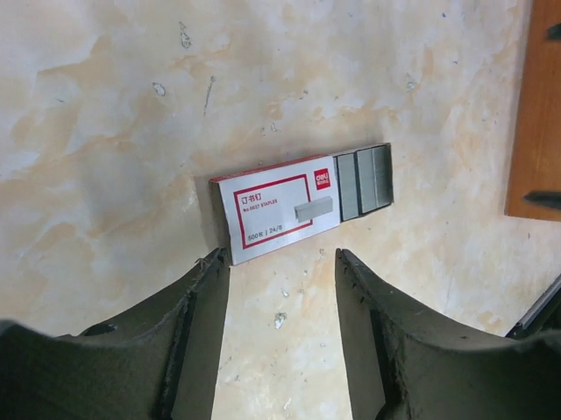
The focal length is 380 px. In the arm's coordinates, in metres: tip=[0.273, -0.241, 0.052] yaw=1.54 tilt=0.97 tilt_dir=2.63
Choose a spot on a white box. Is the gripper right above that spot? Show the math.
White box: pixel (276, 200)
Where the gripper would land: (247, 250)
Gap right in the picture ≈ 0.015 m
Gap up in the picture ≈ 0.022 m
Picture right, in the arm's axes = (cos(yaw), sin(yaw)) = (cos(1.54), sin(1.54)) = (0.031, 1.000)
Picture up, in the arm's axes = (-sin(yaw), cos(yaw)) = (-1.000, 0.031)
Move = gap right × picture right + gap up × picture up = 0.015 × (0.031, 1.000) + 0.022 × (-1.000, 0.031) = (-0.022, 0.016) m
New position = tip + move = (0.273, -0.241) + (-0.022, 0.016) = (0.251, -0.225) m
Length of the move = √((-0.022)² + 0.016²) = 0.027 m
Lined up (within 0.02 m)? 0.027 ≥ 0.02, so no
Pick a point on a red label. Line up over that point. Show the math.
Red label: pixel (320, 174)
Where the gripper would land: (247, 250)
Gap right in the picture ≈ 0.043 m
Gap up in the picture ≈ 0.036 m
Picture right, in the arm's axes = (cos(yaw), sin(yaw)) = (cos(1.54), sin(1.54)) = (0.031, 1.000)
Picture up, in the arm's axes = (-sin(yaw), cos(yaw)) = (-1.000, 0.031)
Move = gap right × picture right + gap up × picture up = 0.043 × (0.031, 1.000) + 0.036 × (-1.000, 0.031) = (-0.035, 0.044) m
New position = tip + move = (0.273, -0.241) + (-0.035, 0.044) = (0.238, -0.197) m
Length of the move = √((-0.035)² + 0.044²) = 0.056 m
Lined up before moving (within 0.02 m)? 0.056 ≥ 0.02, so no
